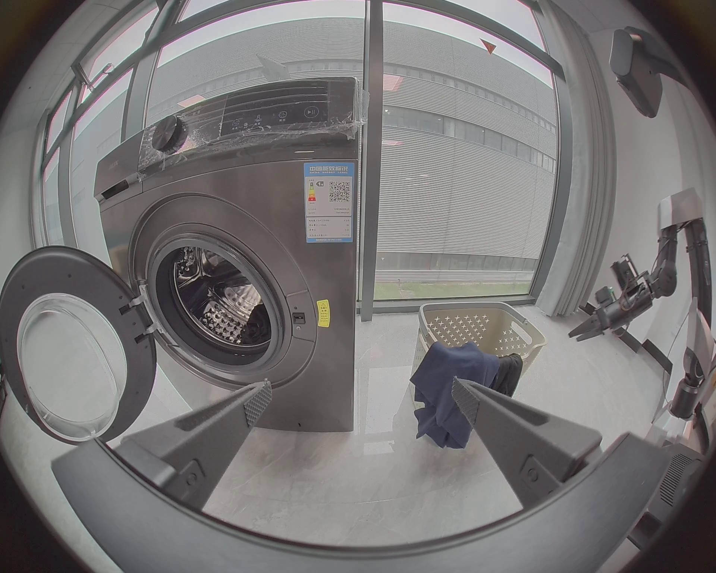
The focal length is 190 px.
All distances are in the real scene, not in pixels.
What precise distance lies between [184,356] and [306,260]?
43.6 cm

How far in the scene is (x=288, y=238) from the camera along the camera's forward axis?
263 millimetres

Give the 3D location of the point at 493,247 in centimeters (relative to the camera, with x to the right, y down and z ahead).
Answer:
(90.9, -25.7, 112.3)

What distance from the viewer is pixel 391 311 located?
1.171 m

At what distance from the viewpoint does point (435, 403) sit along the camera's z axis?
40.5 cm

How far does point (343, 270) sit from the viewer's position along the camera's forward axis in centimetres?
28.7

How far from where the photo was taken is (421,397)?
46.4 cm

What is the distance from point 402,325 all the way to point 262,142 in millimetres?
1034

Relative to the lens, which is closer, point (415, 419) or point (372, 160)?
point (415, 419)

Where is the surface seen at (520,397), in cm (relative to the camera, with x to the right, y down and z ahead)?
(68.0, 46.6, 58.3)

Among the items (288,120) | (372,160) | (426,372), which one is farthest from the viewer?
(372,160)

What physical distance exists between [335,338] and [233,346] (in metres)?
0.307

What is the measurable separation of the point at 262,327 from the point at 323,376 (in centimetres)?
22.9

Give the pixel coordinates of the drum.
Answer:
(217, 298)

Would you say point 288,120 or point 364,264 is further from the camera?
point 364,264

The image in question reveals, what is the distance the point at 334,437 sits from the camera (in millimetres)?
511

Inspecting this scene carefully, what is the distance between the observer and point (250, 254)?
278 millimetres

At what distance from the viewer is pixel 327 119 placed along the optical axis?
0.190 meters
